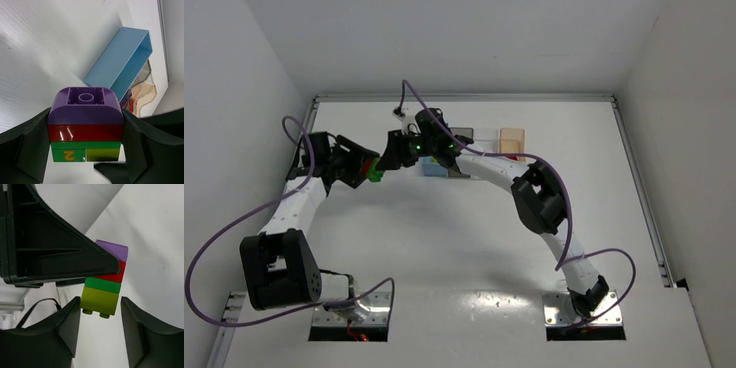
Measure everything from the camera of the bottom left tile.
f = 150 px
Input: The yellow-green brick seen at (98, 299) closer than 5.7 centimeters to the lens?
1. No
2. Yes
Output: 1
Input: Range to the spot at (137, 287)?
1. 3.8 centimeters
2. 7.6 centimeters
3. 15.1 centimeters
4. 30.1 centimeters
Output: 4
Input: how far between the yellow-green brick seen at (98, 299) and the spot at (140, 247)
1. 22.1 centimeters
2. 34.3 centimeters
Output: 1
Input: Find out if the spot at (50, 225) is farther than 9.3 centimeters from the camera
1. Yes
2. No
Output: 1
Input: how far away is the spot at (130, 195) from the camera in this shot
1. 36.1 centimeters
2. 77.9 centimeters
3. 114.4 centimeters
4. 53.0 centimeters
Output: 1
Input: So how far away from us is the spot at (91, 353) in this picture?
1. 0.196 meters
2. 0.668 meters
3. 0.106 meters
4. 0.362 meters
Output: 4
